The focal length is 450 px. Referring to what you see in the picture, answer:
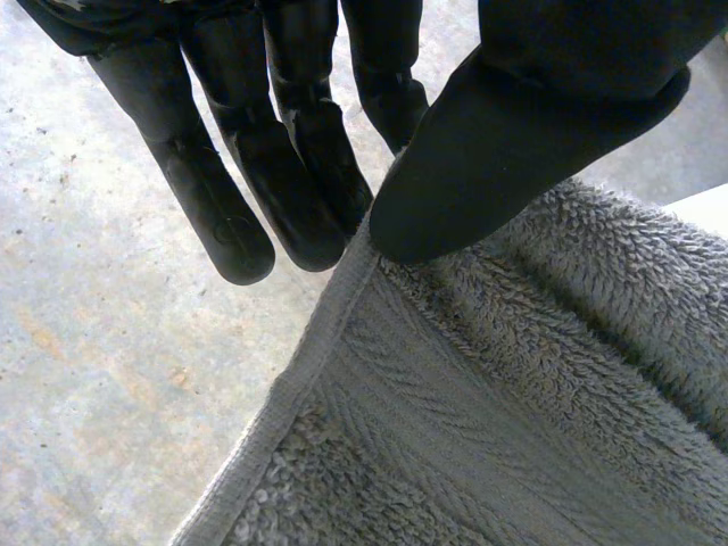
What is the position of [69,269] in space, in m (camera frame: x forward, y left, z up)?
(0.687, 0.458, 0.012)

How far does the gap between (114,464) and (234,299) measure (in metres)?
0.300

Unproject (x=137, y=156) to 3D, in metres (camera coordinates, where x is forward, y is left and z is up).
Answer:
(0.742, 0.381, 0.202)

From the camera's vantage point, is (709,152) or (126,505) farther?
(709,152)

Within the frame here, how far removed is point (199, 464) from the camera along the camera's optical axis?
685mm

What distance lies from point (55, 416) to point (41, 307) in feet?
0.538

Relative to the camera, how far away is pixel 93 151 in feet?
2.380

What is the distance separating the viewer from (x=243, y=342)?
2.402 feet

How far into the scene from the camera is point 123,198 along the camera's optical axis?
2.377 ft

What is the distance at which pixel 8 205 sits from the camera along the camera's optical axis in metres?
0.681

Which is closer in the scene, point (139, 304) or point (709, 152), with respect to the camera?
point (139, 304)

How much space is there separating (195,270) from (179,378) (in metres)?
0.174

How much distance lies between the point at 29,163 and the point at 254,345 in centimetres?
45.6

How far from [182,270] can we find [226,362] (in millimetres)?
167

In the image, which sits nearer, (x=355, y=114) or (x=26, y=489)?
(x=26, y=489)

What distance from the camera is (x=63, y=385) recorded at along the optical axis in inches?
25.95

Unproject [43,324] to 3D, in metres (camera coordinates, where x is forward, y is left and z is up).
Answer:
(0.666, 0.484, -0.072)

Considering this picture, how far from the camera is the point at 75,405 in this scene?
65.9cm

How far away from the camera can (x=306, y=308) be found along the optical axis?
76.9 centimetres

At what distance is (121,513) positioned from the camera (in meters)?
0.649

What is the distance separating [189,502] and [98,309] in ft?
1.072
